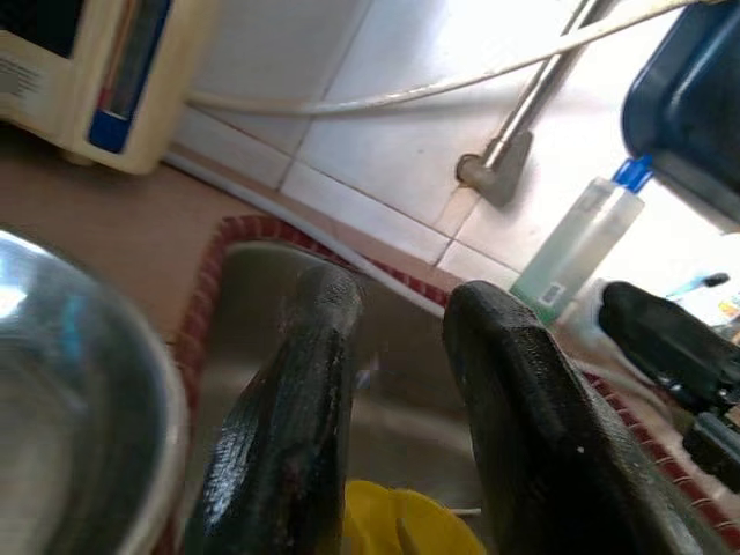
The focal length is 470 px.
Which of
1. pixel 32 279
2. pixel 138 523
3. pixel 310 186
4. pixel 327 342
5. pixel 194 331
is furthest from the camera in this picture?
pixel 310 186

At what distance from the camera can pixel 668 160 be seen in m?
0.477

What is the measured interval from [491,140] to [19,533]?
1.422ft

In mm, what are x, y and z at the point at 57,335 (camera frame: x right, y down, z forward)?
(-102, 19, 150)

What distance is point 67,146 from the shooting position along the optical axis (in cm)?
24.0

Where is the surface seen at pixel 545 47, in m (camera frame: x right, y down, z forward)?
(0.142, -0.186, 0.373)

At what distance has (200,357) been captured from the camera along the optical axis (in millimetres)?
208

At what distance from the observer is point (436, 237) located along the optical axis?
1.657ft

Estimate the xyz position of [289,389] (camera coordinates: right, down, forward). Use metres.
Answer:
(-0.011, 0.015, 0.062)

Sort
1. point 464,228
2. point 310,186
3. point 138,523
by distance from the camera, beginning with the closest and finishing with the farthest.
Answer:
point 138,523
point 310,186
point 464,228

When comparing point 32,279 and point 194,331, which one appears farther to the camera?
point 194,331

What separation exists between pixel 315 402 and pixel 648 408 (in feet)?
1.773

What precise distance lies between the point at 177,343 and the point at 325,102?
0.944 ft

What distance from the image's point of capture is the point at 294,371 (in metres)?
0.065

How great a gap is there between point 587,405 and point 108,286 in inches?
6.08

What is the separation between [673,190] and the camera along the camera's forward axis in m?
0.530

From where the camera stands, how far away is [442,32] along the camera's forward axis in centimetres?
41.3

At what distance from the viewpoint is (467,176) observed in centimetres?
46.4

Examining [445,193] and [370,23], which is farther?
[445,193]

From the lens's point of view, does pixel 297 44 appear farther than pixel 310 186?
No

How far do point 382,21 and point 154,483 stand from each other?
1.310 ft

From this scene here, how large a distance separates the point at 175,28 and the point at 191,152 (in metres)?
0.188

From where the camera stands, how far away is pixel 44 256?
0.156 metres
